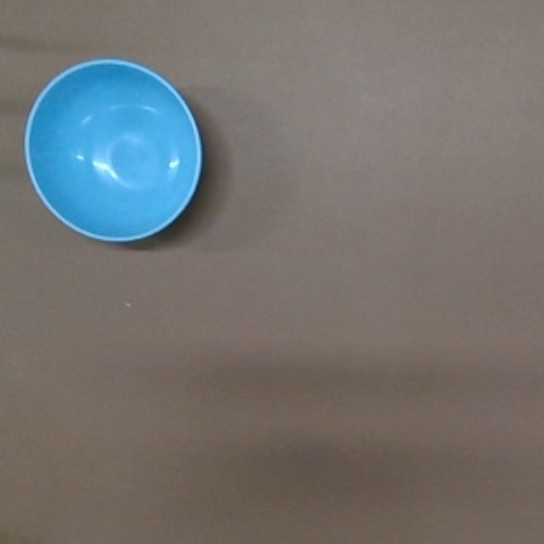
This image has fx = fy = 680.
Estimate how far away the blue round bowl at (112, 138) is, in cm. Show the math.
True size ~ 13.8 cm
Opposite edges: (113, 60), (113, 241)
Apparent size = 241 - 60 = 181 px
Distance from the camera = focal length * true size / apparent size = 680 * 13.8 / 181 = 51.8 cm
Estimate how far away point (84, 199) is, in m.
0.545
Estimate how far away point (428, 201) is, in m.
0.563
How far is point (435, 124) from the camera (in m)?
0.553
